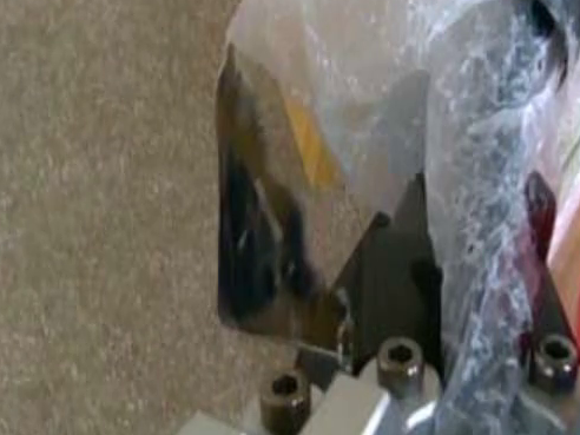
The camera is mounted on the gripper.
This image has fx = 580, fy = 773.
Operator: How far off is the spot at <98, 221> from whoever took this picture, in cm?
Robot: 38.5 cm from the camera.
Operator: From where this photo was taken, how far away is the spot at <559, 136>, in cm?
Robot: The spot at <559, 136> sits about 11.0 cm away.
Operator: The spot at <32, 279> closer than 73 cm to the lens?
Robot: yes
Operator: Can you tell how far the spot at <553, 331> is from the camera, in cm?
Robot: Looks like 9.8 cm.
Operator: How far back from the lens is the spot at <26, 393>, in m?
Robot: Maybe 0.346 m.
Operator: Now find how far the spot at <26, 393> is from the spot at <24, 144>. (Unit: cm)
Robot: Estimated: 12.2 cm.
